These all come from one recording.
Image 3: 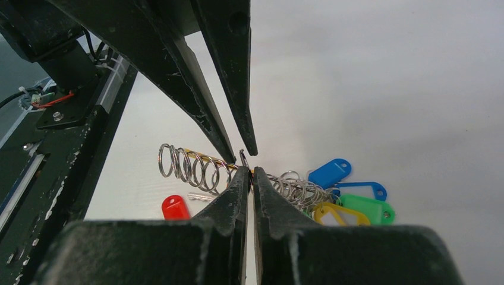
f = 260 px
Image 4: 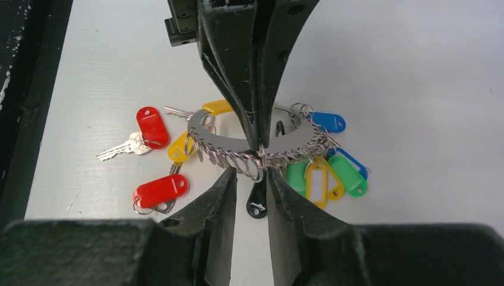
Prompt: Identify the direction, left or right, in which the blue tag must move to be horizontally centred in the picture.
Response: Left

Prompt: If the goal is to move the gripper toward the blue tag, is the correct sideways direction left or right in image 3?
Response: Right

